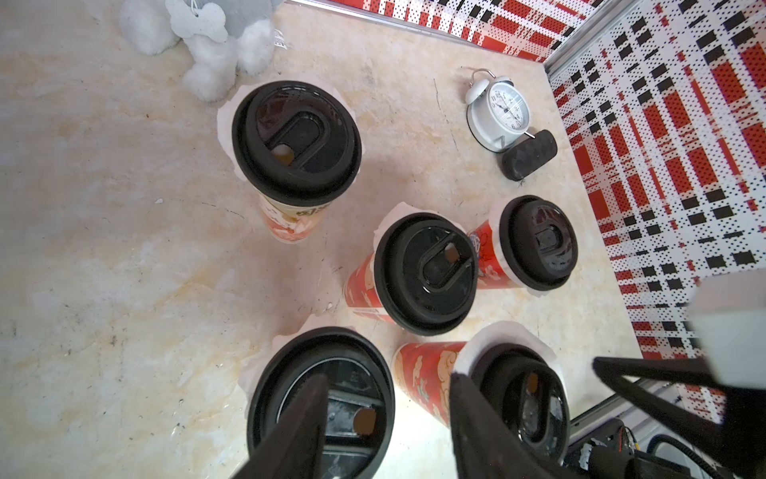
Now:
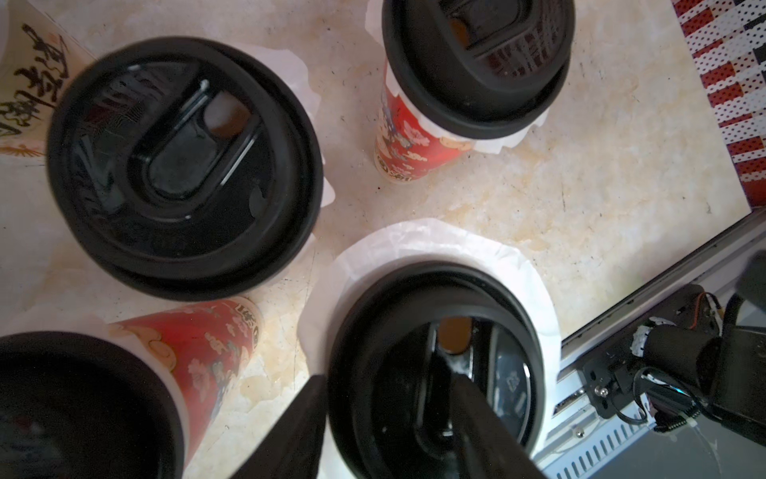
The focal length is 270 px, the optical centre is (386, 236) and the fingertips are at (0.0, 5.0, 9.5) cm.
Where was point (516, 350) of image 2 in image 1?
[557, 395]
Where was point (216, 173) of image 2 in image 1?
[453, 277]
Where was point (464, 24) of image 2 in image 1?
[536, 240]
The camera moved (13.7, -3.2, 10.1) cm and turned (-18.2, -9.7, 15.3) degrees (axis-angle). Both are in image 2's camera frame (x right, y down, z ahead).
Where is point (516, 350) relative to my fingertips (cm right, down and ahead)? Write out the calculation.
In image 1: (557, 395)
Lens distortion: small
Corrected for the turn = (557, 395) rotated by (18.2, 9.7, -15.3) degrees = (633, 253)
Parallax in x = 633 - 516 = 117 px
Pixels from centre = 633 - 386 = 247 px
Depth = (focal length * move right - pixels from centre * move ahead) / parallax = (270 * 13.7 - 247 * 10.1) / 117 = (3699 - 2494.7) / 117 = 1204.3 / 117 = 10.3 cm
Right of the camera ~ 4.9 cm
Down from the camera ~ 4.1 cm
From the fingertips = (right, down, depth) - fingertips = (4.9, 4.1, 10.3) - (0.0, 5.0, 9.5) = (4.9, -0.9, 0.8) cm
Would closing now pinch that exact spot? maybe
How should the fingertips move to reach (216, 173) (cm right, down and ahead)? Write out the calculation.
In image 1: (453, 277)
Lens distortion: small
Corrected for the turn = (453, 277) rotated by (18.2, 9.7, -15.3) degrees = (503, 164)
Parallax in x = 503 - 216 = 287 px
Pixels from centre = 503 - 386 = 117 px
Depth = (focal length * move right - pixels from centre * move ahead) / parallax = (270 * 13.7 - 117 * 10.1) / 287 = (3699 - 1181.7) / 287 = 2517.3 / 287 = 8.8 cm
Right of the camera ~ -5.6 cm
Down from the camera ~ -1.9 cm
From the fingertips = (right, down, depth) - fingertips = (-5.6, -1.9, 8.8) - (0.0, 5.0, 9.5) = (-5.6, -6.9, -0.7) cm
Would closing now pinch that exact spot? no
